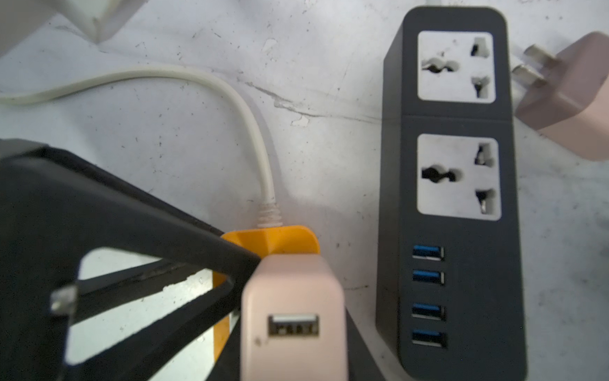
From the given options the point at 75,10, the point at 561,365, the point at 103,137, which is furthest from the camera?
the point at 103,137

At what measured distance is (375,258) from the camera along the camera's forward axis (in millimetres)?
133

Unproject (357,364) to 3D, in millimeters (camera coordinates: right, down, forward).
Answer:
(14, 43, 66)

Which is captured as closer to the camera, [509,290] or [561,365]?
[509,290]

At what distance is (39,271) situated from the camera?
43 millimetres

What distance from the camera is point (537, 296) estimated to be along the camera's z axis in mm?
130

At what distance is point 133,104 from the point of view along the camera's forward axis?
0.492ft

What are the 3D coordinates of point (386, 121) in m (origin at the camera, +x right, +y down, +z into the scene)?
(0.045, -0.036, 0.133)

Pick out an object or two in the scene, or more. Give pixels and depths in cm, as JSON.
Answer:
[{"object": "pink plug", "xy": [293, 326], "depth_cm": 5.8}, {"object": "dark grey power strip", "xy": [450, 195], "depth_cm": 10.6}]

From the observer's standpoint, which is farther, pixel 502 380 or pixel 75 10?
pixel 502 380

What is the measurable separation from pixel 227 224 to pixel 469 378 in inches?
4.97

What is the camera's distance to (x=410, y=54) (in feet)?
0.377

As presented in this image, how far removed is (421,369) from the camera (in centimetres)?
9.8

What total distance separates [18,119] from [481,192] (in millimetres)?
283

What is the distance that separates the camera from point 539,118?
5.12 inches

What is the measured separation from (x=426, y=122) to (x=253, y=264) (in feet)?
0.319

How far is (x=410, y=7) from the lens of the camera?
152 millimetres

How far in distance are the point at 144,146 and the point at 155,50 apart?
65 millimetres
